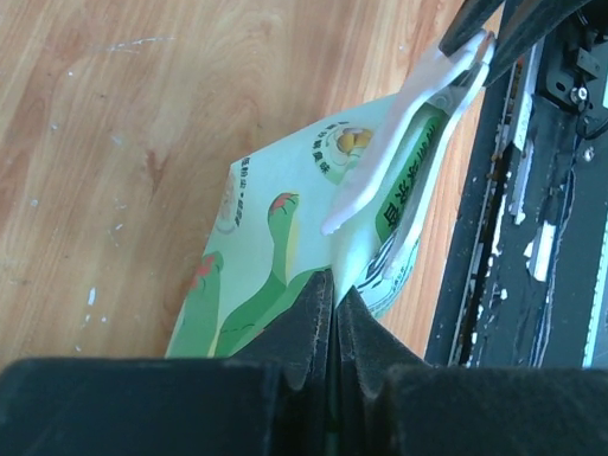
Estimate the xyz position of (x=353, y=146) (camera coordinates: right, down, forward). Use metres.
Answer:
(0.017, -0.028, 0.160)

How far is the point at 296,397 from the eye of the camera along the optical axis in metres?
0.044

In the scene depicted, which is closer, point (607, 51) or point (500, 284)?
point (500, 284)

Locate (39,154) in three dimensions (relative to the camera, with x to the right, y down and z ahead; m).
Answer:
(-0.132, -0.037, 0.239)

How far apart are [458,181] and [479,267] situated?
0.229ft

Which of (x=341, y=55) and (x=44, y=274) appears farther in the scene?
(x=341, y=55)

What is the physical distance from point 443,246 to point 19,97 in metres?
0.267

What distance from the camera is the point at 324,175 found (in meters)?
0.163

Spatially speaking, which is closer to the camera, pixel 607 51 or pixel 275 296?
pixel 275 296

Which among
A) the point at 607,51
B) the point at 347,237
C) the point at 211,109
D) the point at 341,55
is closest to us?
the point at 347,237

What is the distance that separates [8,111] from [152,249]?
95 mm

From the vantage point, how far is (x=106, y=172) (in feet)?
0.819

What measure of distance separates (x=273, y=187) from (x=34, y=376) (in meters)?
0.147

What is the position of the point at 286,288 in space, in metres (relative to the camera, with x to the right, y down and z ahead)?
(-0.006, 0.020, 0.157)

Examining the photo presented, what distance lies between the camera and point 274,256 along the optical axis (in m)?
0.168

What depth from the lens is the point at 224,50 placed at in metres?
0.276

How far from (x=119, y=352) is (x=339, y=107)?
0.637 feet

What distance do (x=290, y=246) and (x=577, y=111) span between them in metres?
0.340

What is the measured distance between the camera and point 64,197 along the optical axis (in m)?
0.242

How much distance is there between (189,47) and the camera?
268mm

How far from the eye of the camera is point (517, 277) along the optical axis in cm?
34.8

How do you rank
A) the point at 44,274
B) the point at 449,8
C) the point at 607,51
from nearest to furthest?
the point at 44,274 → the point at 449,8 → the point at 607,51

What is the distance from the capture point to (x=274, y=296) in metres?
0.163
